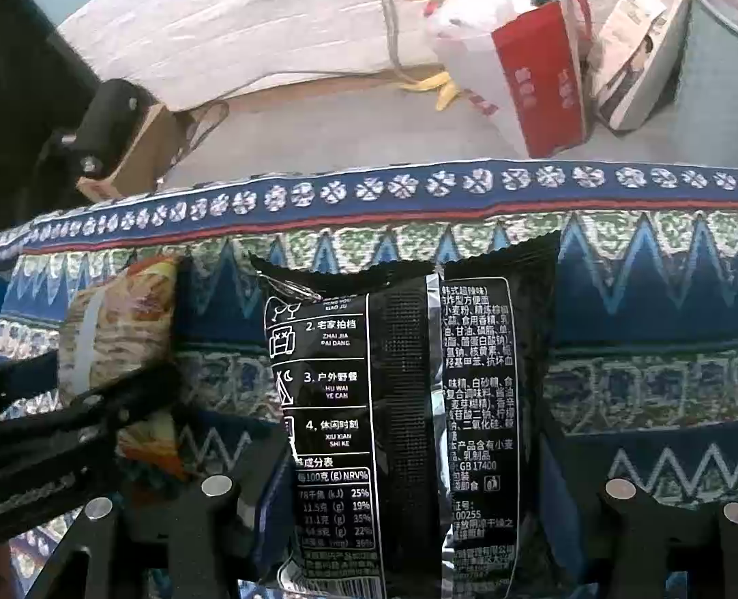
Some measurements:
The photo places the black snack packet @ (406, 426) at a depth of 9.3 cm.
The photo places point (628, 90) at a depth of 47.0 cm.
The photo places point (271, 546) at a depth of 7.2 cm.
